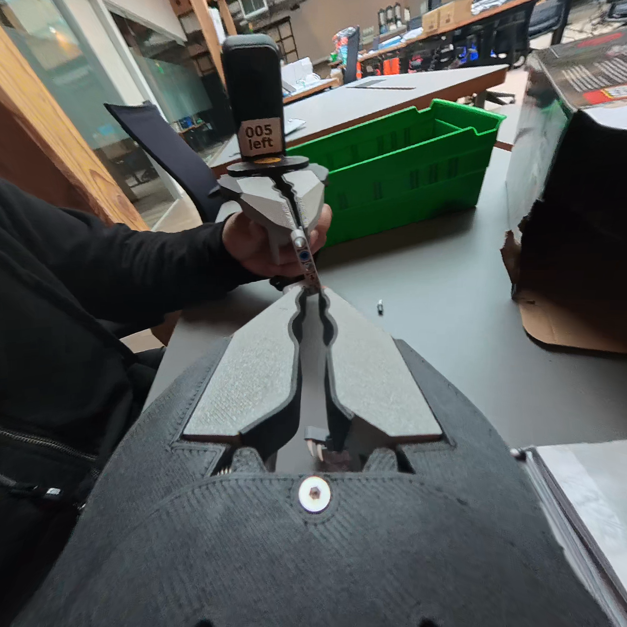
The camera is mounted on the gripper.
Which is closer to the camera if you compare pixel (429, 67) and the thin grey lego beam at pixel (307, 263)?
thin grey lego beam at pixel (307, 263)
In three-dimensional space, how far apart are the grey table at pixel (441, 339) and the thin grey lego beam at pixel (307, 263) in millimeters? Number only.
154
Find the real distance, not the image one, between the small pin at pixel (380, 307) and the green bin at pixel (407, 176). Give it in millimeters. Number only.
180
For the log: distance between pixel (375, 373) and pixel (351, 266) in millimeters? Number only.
281
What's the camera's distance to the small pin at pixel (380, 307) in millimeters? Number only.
272
